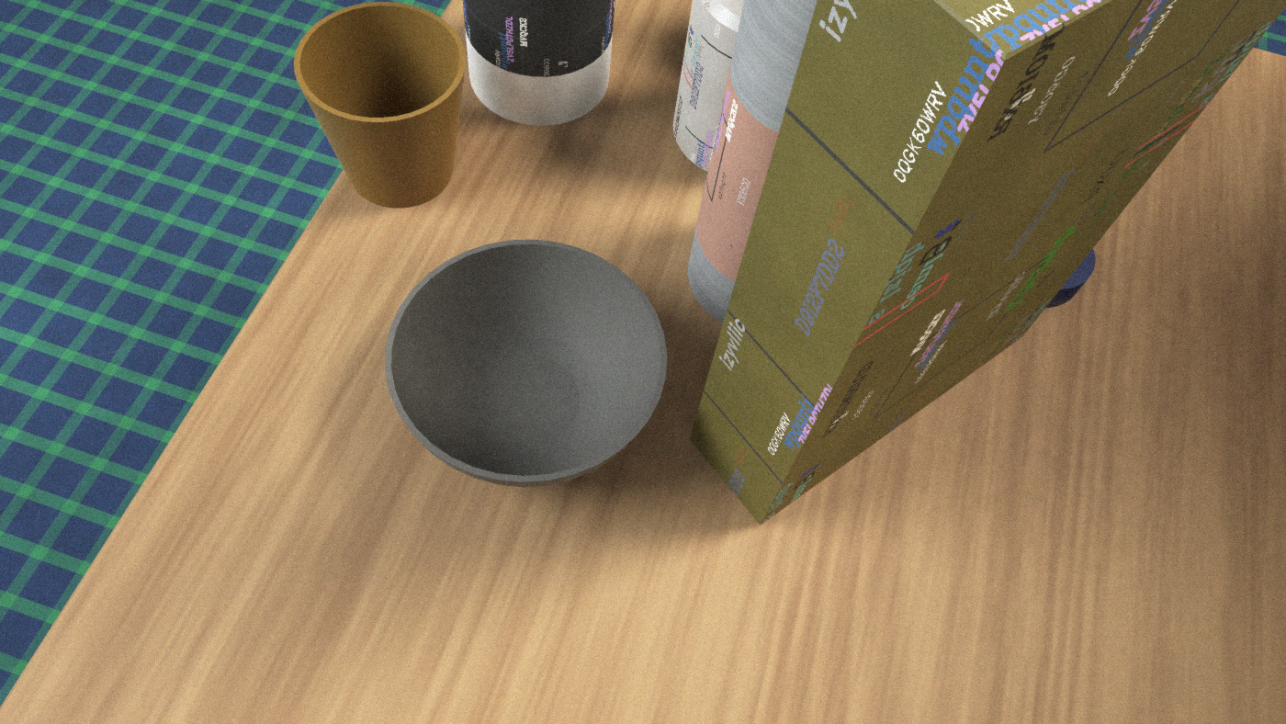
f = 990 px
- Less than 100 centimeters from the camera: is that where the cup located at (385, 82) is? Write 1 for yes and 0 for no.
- 1
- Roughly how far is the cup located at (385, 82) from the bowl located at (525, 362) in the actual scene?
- 18.7 centimeters
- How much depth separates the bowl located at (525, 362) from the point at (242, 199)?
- 84.1 centimeters
